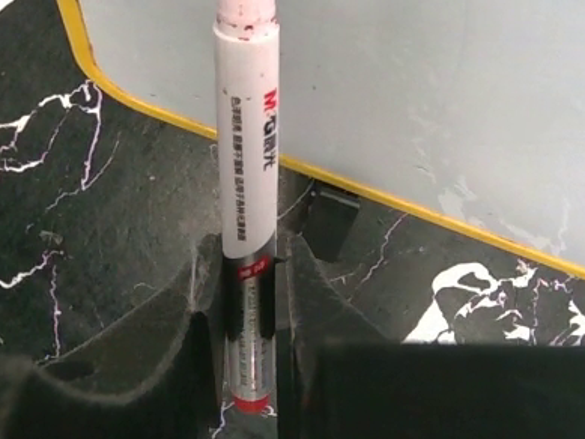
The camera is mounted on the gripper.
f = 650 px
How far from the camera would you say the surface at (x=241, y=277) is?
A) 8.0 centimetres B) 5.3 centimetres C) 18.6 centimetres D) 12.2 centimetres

D

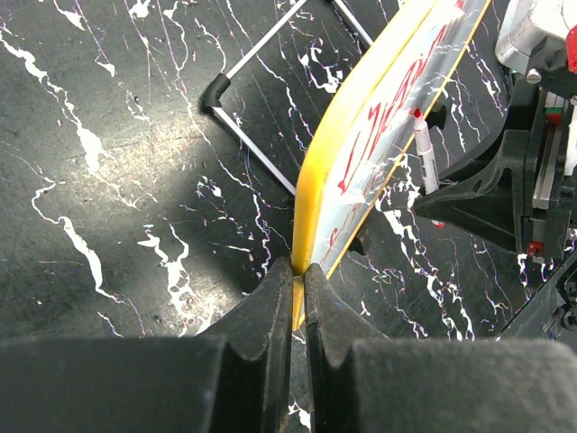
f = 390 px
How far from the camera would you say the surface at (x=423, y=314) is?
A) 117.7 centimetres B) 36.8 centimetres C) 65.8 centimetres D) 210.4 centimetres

B

